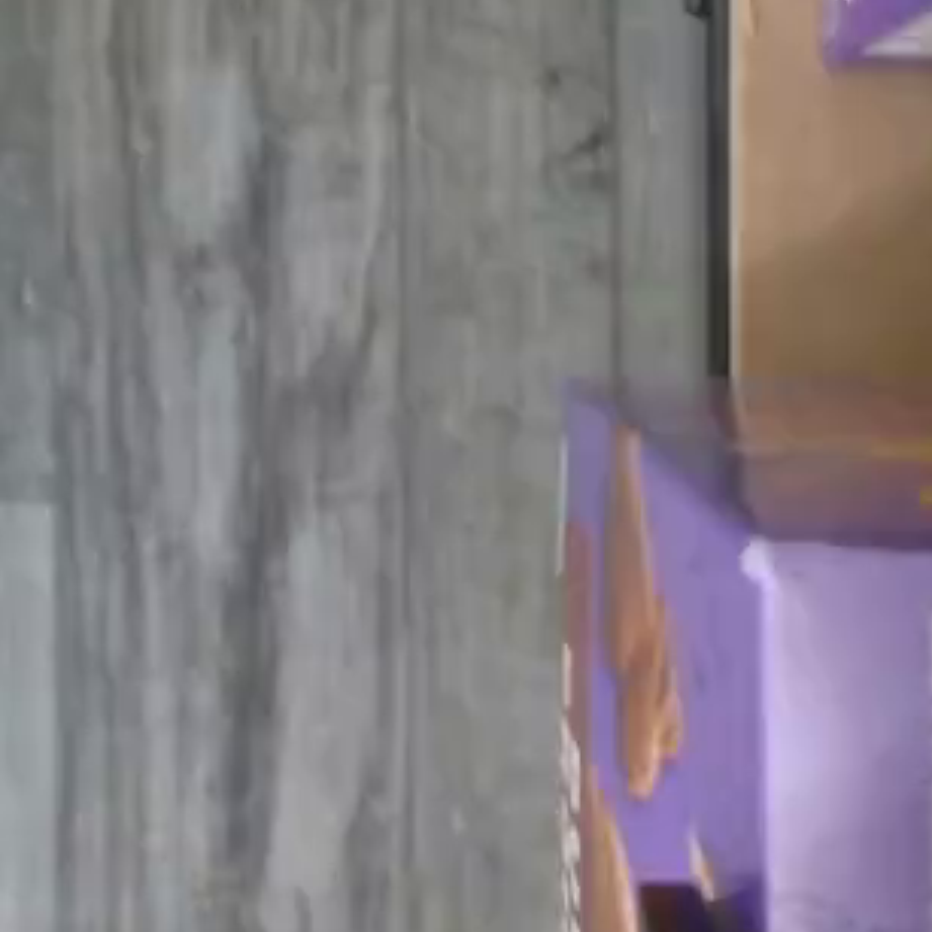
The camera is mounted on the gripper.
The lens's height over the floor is 400 millimetres.
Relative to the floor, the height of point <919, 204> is 69 millimetres.
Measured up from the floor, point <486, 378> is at 0 millimetres.
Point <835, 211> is 69 millimetres above the floor.
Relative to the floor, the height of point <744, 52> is 67 millimetres.
